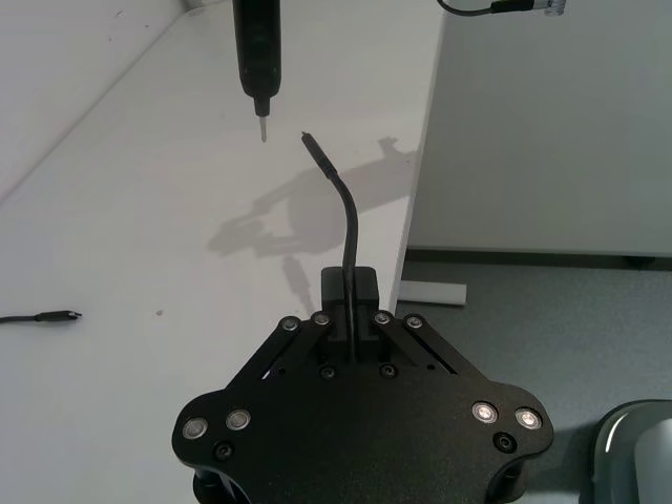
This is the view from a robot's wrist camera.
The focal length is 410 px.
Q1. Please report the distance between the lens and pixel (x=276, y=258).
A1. Approximately 335 millimeters.

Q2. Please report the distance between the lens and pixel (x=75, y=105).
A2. Approximately 618 millimeters.

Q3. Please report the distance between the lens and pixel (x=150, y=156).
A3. Approximately 480 millimeters.

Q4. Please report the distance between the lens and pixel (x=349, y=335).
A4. Approximately 149 millimeters.

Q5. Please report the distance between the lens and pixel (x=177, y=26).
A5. Approximately 752 millimeters.

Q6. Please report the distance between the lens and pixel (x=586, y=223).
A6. Approximately 1138 millimeters.

